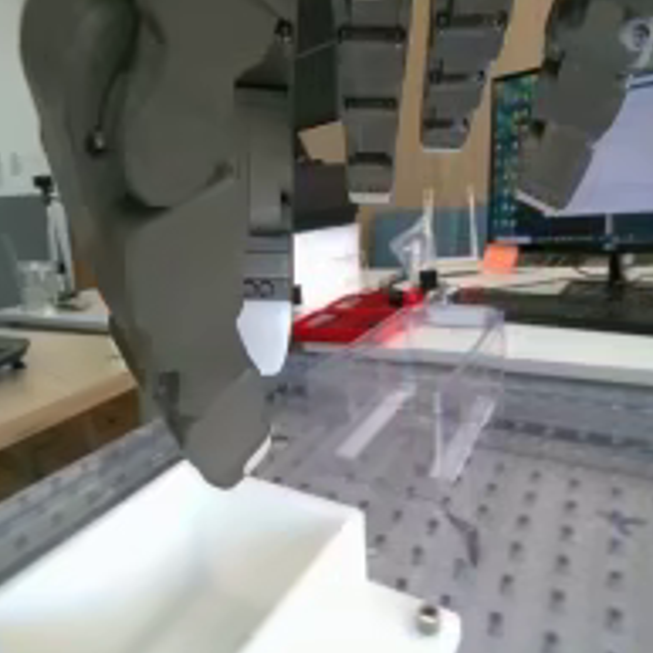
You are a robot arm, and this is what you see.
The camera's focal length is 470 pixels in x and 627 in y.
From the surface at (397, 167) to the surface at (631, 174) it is two hundred four centimetres.
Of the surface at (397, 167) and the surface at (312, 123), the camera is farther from the surface at (397, 167).
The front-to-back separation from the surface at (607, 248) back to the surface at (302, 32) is thirty-eight centimetres.
